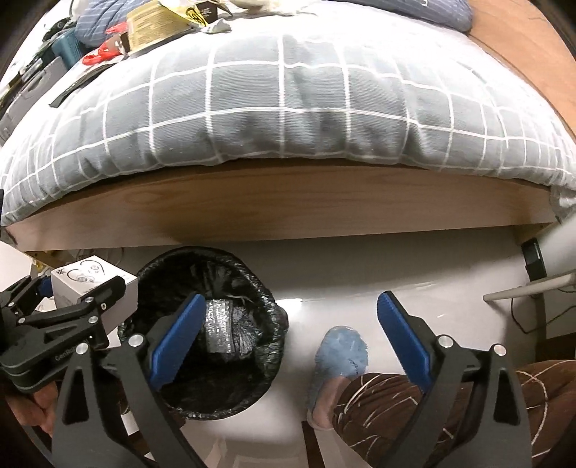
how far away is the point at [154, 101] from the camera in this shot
Around 11.5 cm

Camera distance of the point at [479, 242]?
Around 61.8 cm

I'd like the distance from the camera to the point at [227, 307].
Around 46.8 cm

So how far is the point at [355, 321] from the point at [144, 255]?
Around 65.8 cm

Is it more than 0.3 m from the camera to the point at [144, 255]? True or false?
True

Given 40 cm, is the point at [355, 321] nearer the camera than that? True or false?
False

